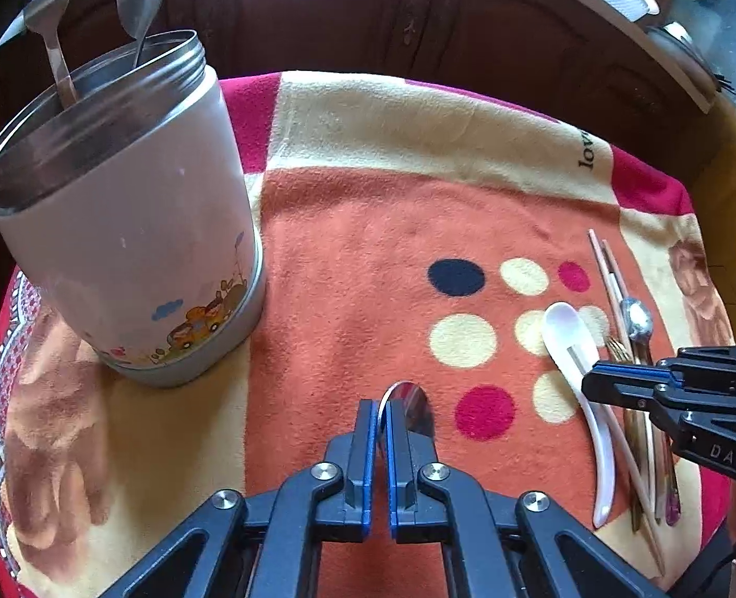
The Euclidean distance from the surface at x=144, y=303 to the surface at x=509, y=139 measures 11 inches.
The Euclidean distance from the surface at x=523, y=319 to the surface at x=168, y=494 measures 8 inches.
The Euclidean distance from the surface at x=239, y=204 to the surface at x=340, y=114 measures 5 inches.
